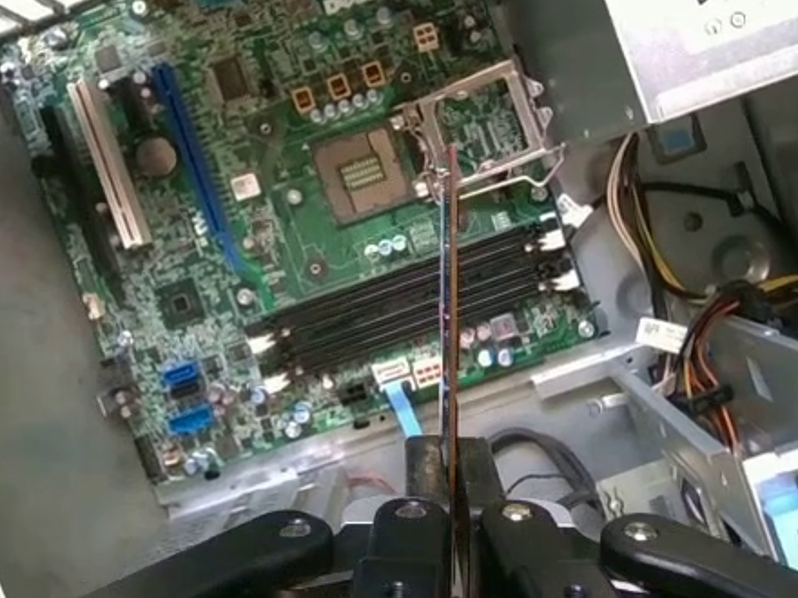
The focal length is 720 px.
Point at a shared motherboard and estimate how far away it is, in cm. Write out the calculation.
Location: (238, 142)
Endpoints: (74, 264), (544, 123)
Size in the image = √((544 - 74)² + (264 - 123)²) = 491 px
Actual size ≈ 24.5 cm
Depth = focal length · actual size / size in the image = 720 · 24.5 / 491 = 35.9 cm
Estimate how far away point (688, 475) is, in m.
0.285
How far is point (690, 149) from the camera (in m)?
0.362
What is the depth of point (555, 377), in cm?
36.7
